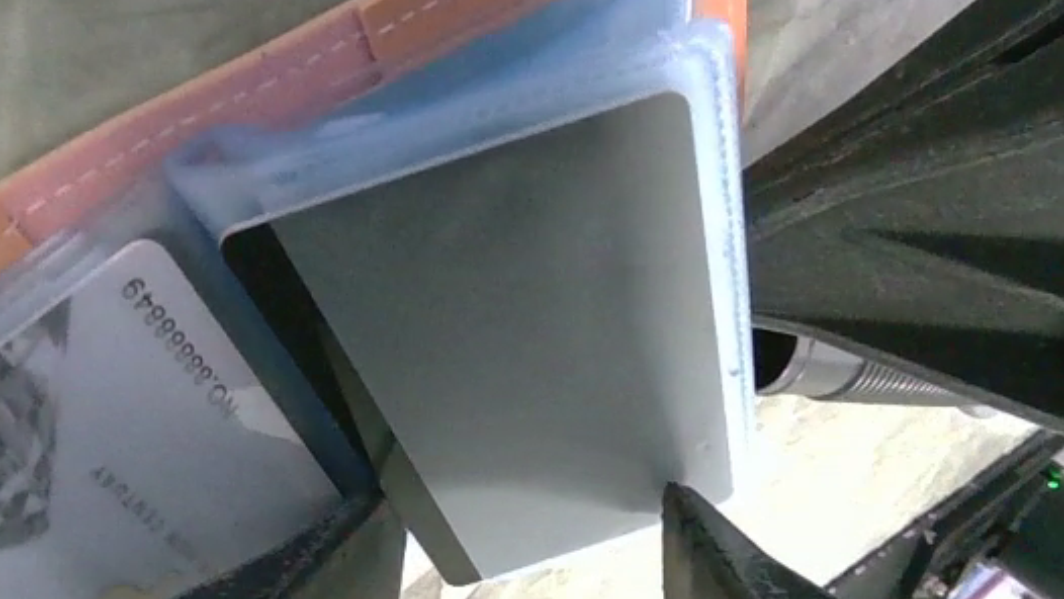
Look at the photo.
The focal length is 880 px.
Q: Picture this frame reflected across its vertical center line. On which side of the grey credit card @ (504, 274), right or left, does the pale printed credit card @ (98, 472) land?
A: right
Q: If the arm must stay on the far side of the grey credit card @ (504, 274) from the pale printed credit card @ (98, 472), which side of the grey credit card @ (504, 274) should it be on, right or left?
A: right
